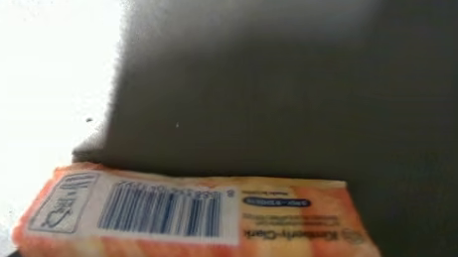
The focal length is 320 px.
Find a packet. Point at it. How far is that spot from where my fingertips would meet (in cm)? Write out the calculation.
Where the fingertips would meet: at (198, 255), depth ~ 9.5 cm
Packet: at (146, 245), depth ~ 6.1 cm
Forward = object depth - fingertip depth = 6.1 - 9.5 = -3.4 cm
Right of the fingertips ~ -0.9 cm
Down from the fingertips ~ -1.4 cm
Total distance = sqrt(forward**2 + right**2 + down**2) = sqrt((-3.4)**2 + (-0.9)**2 + (-1.4)**2) = 3.8 cm
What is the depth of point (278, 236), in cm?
6.0
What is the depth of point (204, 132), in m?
0.075
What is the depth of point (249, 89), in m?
0.068
